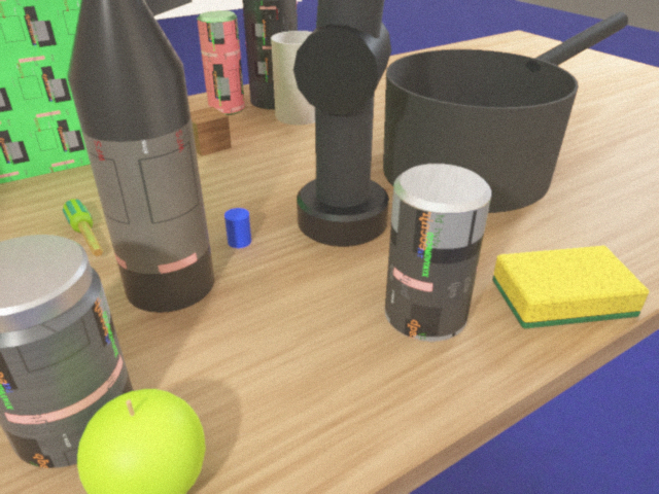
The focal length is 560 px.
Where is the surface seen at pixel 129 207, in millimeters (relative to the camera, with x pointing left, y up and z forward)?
(143, 28, 398)

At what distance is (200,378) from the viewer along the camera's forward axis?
39.7 cm

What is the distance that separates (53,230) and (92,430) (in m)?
0.32

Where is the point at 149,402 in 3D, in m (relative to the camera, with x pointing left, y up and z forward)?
(0.098, -0.085, 0.302)

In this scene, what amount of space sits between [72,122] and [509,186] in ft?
1.61

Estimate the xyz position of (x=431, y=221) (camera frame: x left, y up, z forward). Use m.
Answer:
(-0.067, 0.016, 0.362)

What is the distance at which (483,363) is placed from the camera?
40.8cm

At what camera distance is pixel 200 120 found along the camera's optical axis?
0.68 metres

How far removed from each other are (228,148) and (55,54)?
217mm

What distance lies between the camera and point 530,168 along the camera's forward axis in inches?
22.14

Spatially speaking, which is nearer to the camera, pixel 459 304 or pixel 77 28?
pixel 77 28

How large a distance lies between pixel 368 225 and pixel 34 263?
0.30 metres

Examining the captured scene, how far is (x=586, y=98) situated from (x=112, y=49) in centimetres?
75.5

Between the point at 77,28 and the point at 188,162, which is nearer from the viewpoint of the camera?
the point at 77,28

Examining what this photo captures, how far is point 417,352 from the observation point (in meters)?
0.42

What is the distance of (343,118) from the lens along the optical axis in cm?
47.5

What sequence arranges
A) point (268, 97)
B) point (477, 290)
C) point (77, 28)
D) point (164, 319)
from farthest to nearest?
1. point (268, 97)
2. point (477, 290)
3. point (164, 319)
4. point (77, 28)

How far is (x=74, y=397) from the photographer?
1.013 ft

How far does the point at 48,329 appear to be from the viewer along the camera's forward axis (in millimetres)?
282

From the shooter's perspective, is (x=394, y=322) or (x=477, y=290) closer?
(x=394, y=322)

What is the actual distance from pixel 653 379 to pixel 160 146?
149.3 cm

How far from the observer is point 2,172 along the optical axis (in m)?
0.63

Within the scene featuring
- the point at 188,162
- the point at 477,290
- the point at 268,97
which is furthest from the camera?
the point at 268,97
